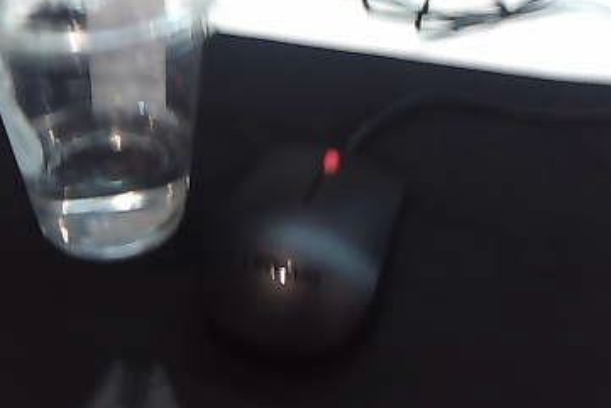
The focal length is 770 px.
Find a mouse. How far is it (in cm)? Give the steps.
Pixel: (298, 241)
Edges: (214, 224), (379, 274)
Size in the image = √((379 - 214)² + (274 - 224)²) = 172 px
Actual size ≈ 5.7 cm
Distance from the camera = focal length · actual size / size in the image = 770 · 5.7 / 172 = 25.5 cm
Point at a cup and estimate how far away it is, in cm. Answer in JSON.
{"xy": [80, 9], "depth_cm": 24.6}
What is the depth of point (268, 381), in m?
0.24
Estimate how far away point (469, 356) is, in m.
0.25
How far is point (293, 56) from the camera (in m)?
0.40
